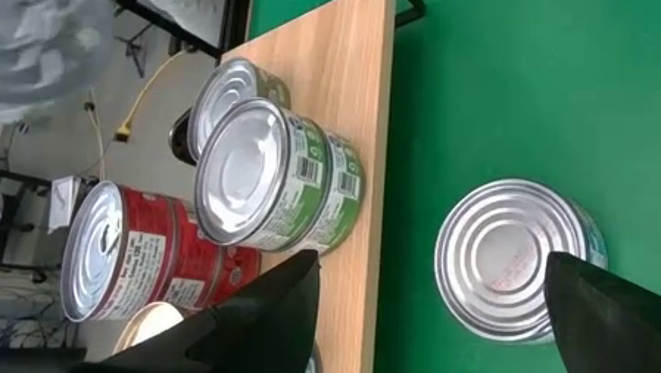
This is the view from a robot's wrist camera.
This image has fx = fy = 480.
How much farther from the viewer is the surface at <133, 62> than the surface at <427, 367>? around 2.65 m
Measure the straight-line distance from the surface at <11, 208> to the lone silver-lidded tin located at <515, 257>. around 3.99 m
Give me the range from the camera to the lone silver-lidded tin located at <515, 257>. around 0.23 m
Can you tell how far the surface at <11, 208> is from the camera? around 3.52 m
How far away from the viewer does the surface at <479, 221> sit? around 0.25 m
Of the surface at <594, 195> and the surface at <114, 148>, which sits deeper in the scene? the surface at <114, 148>
